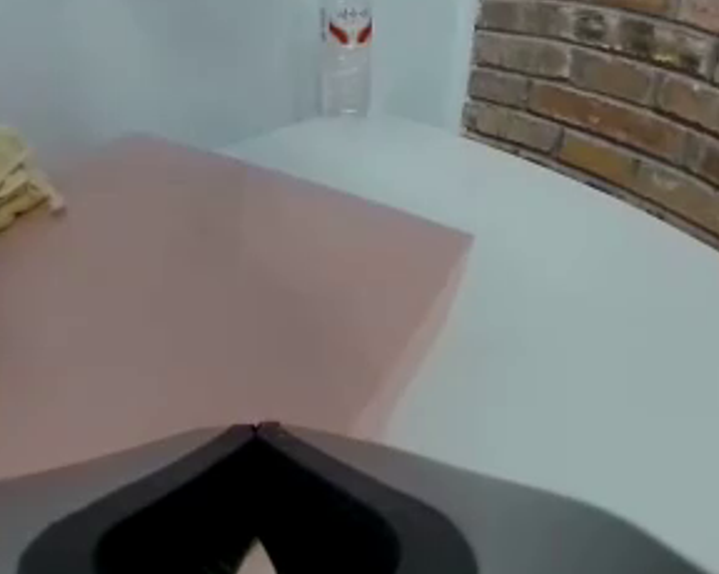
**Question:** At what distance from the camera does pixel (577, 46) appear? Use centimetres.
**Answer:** 46.9

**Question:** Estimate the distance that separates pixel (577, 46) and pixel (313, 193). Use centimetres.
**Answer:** 50.8

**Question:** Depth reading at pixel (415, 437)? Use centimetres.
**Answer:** 18.6

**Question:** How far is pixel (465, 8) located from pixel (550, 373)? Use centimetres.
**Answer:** 58.3

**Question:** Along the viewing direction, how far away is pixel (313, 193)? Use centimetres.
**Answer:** 22.8

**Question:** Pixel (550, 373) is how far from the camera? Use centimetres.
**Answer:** 22.0

